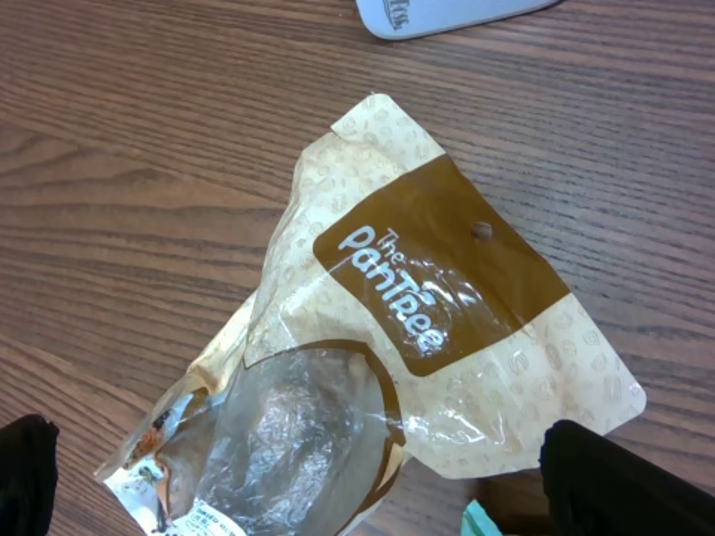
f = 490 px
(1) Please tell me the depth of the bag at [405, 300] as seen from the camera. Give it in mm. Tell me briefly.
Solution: From where the picture was taken, the bag at [405, 300] is about 173 mm away.
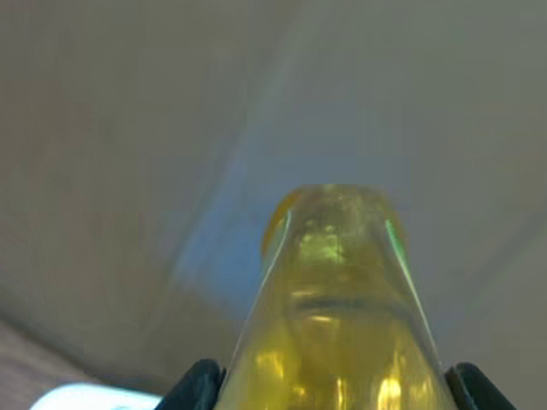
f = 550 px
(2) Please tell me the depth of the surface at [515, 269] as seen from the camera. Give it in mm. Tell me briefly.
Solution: From where the picture was taken, the surface at [515, 269] is about 248 mm away.
